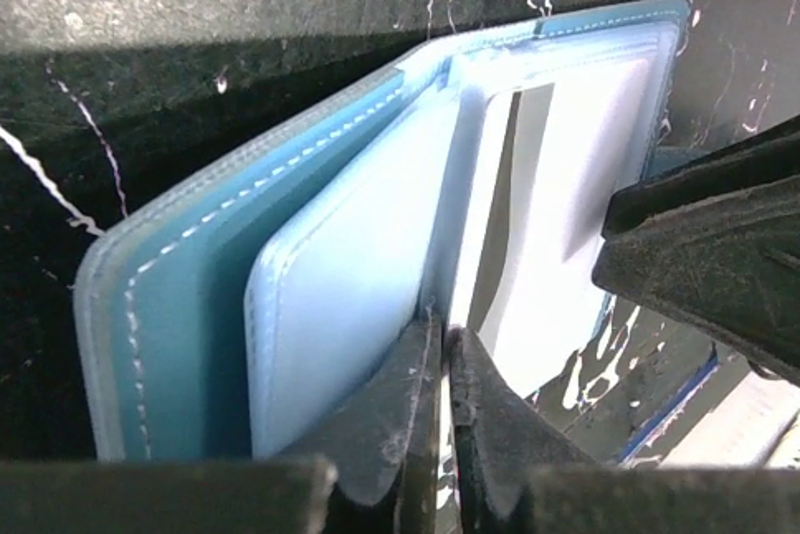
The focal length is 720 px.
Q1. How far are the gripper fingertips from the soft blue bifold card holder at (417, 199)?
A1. 3.8 centimeters.

